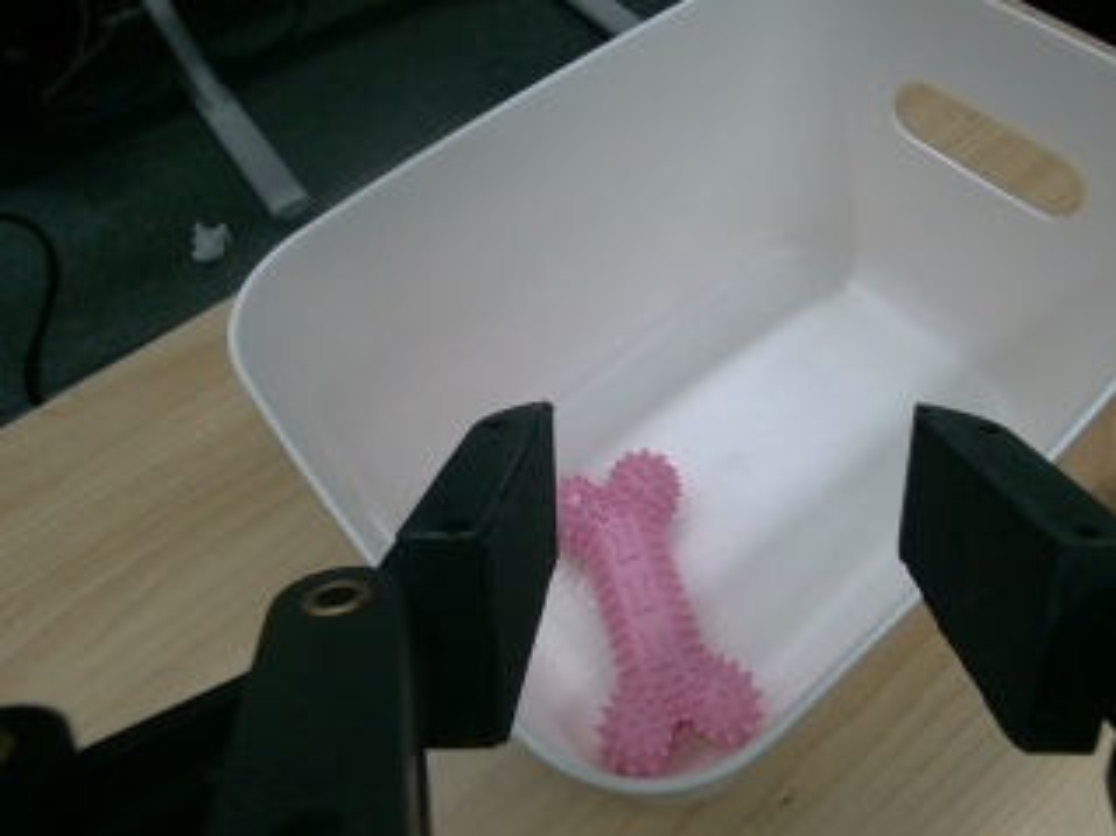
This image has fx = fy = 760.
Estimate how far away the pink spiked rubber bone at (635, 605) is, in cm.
27.4
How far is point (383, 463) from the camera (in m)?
0.273
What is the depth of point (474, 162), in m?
0.239
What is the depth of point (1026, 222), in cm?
29.0
